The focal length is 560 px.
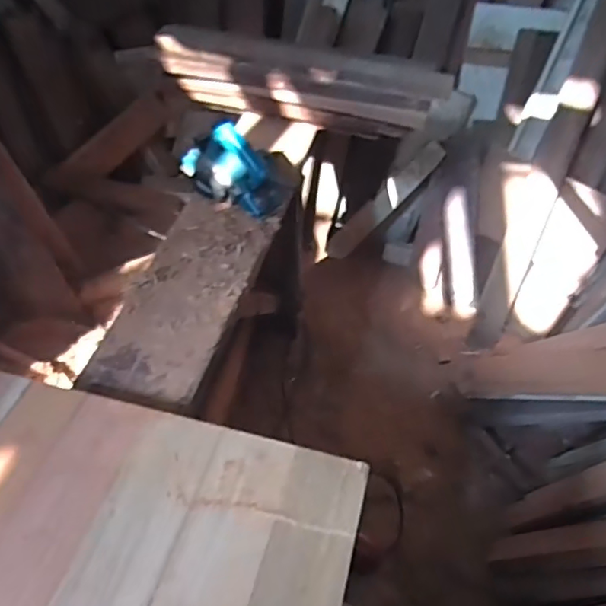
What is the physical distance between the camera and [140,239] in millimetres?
1844

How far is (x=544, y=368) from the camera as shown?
5.339ft

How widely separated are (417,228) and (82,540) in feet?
5.527

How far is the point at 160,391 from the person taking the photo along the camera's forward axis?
2.975 feet

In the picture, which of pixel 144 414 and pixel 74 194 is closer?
pixel 144 414

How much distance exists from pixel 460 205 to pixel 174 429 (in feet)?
4.812

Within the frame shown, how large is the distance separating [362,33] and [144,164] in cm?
96.0

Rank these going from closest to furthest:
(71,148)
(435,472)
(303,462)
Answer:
(303,462) < (435,472) < (71,148)

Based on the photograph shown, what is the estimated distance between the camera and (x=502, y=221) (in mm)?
1939

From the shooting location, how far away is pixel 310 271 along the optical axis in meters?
1.966

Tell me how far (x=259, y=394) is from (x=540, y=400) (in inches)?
30.94

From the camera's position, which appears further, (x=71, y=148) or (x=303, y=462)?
(x=71, y=148)

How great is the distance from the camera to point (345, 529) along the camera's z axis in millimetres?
719

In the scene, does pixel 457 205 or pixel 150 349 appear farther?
pixel 457 205

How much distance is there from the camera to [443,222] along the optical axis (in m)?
2.014

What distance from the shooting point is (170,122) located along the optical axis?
2.197 meters

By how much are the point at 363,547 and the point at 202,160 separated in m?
0.998

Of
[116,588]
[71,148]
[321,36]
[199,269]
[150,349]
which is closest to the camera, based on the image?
[116,588]

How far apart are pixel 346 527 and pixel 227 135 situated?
0.797 m

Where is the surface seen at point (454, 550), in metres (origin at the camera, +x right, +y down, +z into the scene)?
(0.406, 0.660, 1.485)

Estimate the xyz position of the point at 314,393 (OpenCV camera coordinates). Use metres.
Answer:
(0.035, 0.288, 1.760)

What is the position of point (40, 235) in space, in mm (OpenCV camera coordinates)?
(-737, -189, 1560)

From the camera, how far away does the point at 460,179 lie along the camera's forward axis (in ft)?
6.372
